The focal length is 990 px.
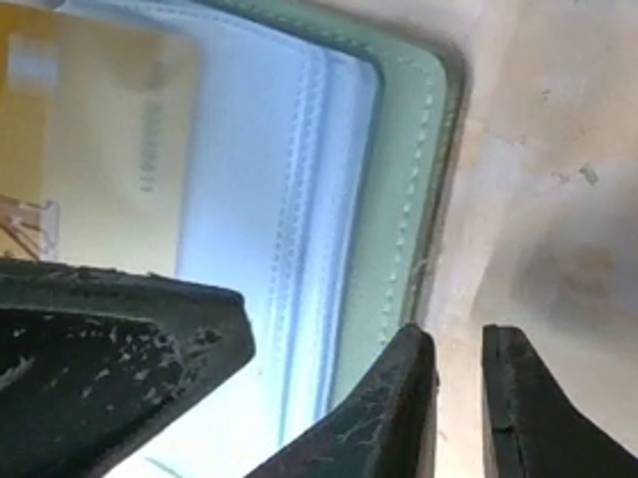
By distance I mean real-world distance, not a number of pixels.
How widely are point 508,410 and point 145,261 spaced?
99 mm

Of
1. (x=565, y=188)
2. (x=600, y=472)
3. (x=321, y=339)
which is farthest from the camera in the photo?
(x=321, y=339)

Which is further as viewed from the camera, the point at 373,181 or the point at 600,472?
the point at 373,181

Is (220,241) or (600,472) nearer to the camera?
(600,472)

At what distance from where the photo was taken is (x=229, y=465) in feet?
0.663

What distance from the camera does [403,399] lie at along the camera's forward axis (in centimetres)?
11.2

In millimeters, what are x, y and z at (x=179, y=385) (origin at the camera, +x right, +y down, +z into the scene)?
(-19, 21, 147)

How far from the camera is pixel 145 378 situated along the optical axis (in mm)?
143

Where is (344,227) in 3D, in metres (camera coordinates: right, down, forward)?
(0.005, -0.002, 0.164)

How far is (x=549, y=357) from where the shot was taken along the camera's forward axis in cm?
15.3

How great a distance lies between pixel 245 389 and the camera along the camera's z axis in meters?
0.190

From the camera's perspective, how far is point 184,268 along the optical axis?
7.34 inches

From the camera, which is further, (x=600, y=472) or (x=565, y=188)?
(x=565, y=188)

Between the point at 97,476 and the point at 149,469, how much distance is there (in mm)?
79

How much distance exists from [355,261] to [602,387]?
0.046m

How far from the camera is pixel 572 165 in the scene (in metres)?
0.142

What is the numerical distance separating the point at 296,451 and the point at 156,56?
9.6 cm

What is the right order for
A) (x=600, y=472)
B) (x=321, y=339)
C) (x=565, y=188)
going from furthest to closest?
(x=321, y=339) → (x=565, y=188) → (x=600, y=472)

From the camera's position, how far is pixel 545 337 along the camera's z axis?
153 mm

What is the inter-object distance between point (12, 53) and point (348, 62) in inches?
2.45

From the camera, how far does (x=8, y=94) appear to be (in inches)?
7.19

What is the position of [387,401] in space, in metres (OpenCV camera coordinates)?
(0.008, 0.018, 0.110)

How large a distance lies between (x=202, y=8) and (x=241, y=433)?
0.080m
